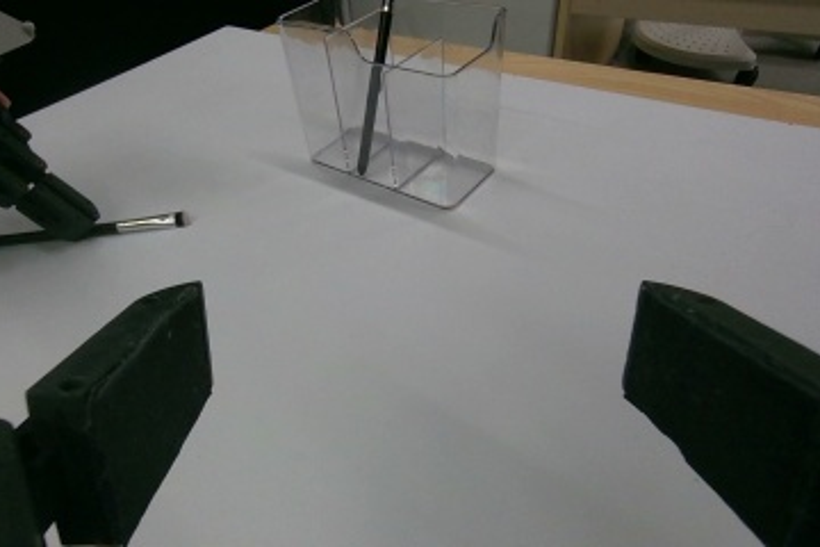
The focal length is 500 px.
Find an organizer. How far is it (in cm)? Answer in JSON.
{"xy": [438, 101], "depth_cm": 26.1}
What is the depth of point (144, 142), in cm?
42.8
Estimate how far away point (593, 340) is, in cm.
22.8
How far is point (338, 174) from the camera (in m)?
0.355
